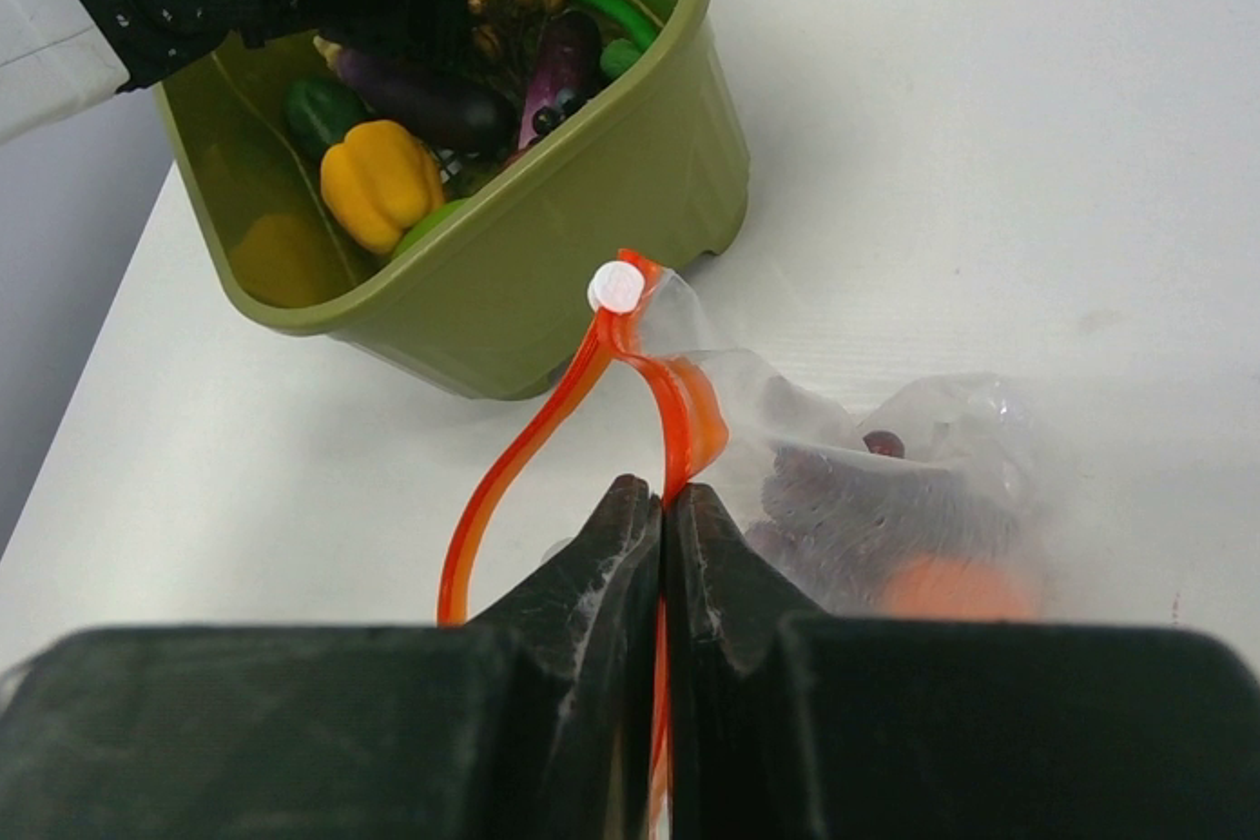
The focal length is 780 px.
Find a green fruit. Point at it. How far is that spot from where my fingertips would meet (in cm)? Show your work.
Where the fingertips would meet: pixel (662, 496), depth ≈ 14.9 cm
Green fruit: pixel (321, 109), depth ≈ 54.9 cm
Ahead = object depth − fingertip depth = 54.9 − 14.9 = 40.0 cm
Right of the fingertips ≈ -24.8 cm
Down from the fingertips ≈ -22.4 cm
Distance = √(ahead² + right² + down²) = √(40.0² + (-24.8)² + (-22.4)²) = 52.1 cm
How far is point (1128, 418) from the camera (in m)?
0.367
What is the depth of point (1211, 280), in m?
0.376
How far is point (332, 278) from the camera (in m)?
0.488
